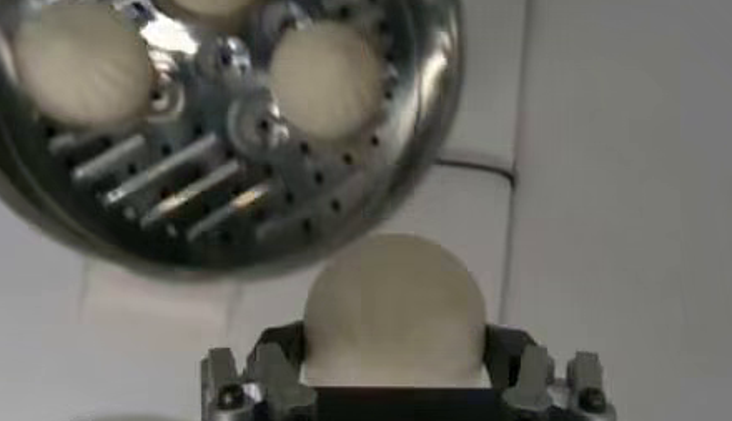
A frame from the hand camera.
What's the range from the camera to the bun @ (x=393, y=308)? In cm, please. 22.7cm
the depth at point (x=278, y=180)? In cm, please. 37.9cm
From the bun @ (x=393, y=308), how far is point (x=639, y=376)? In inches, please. 19.5in
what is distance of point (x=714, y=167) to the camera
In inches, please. 25.5in
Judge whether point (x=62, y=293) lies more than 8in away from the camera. yep
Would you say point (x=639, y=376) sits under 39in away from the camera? yep
